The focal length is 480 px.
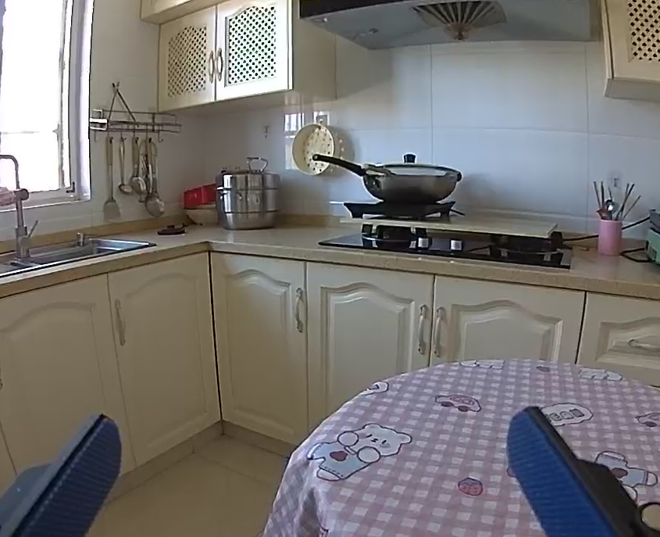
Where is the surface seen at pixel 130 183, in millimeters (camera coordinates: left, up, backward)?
(881, 382, -1987)

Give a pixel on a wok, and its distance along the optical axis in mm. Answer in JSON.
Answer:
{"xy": [410, 184], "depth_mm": 1497}

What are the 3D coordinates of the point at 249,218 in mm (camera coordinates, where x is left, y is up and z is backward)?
(331, 207, -1962)

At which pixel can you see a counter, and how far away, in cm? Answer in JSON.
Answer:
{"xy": [58, 282], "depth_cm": 115.2}

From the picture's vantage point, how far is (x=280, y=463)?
1642 millimetres

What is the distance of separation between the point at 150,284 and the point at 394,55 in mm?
1274

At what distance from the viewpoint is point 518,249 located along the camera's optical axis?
1.390 m

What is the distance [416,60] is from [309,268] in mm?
955

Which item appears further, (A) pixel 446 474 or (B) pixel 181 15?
(B) pixel 181 15

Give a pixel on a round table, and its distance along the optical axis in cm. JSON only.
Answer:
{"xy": [496, 509], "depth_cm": 41.2}

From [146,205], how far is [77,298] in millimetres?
943

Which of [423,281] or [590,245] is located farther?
[590,245]

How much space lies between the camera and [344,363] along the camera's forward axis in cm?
146.4

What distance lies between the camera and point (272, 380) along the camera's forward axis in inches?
64.07

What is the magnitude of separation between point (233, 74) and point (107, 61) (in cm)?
57.9

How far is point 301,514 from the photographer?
0.498 meters

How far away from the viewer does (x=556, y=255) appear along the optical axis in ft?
4.291

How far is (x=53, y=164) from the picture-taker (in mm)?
1789

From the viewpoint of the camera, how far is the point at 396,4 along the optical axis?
1.287 meters

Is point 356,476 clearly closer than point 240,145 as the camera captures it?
Yes
